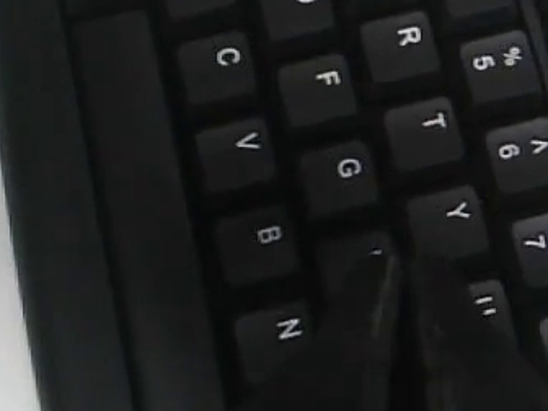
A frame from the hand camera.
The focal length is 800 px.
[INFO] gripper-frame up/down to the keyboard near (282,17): up 0.037 meters
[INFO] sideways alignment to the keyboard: left 0.024 meters
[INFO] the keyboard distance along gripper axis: 0.064 meters
